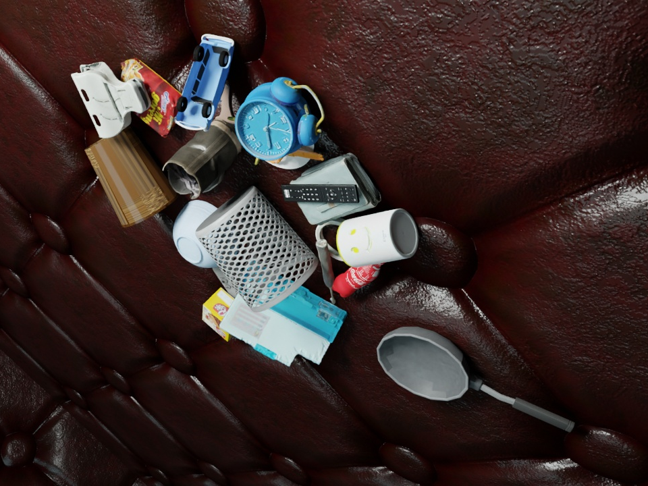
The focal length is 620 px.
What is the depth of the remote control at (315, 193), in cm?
99.7
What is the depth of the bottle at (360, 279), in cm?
111.5
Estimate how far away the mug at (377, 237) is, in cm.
100.6
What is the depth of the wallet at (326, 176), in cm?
101.6
